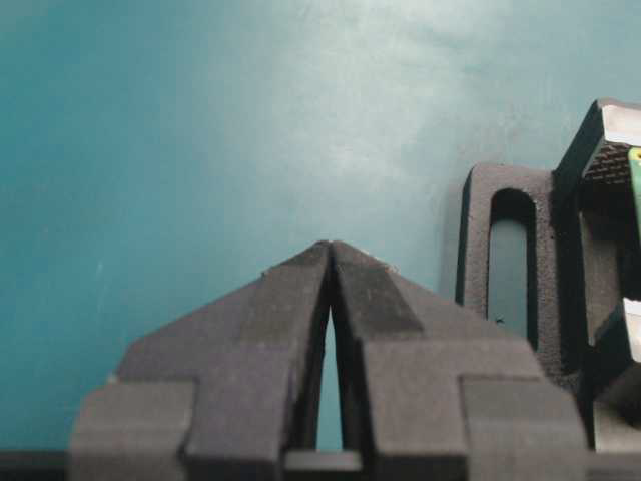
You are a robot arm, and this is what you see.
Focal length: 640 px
Of point (580, 261) and point (249, 293), the one with the larger depth is point (580, 261).
Of point (129, 383) and point (18, 33), the one farther from the camera is point (18, 33).
Point (348, 90) is at a depth of 280 mm.
From the lens, point (274, 22) is about 304 mm away.
Measured point to point, point (580, 261) and point (274, 22) are 182 mm apart.
Relative to the camera, point (382, 110) sits at a depth of 273 mm.
From point (129, 383) to point (18, 33) it is 266 mm.
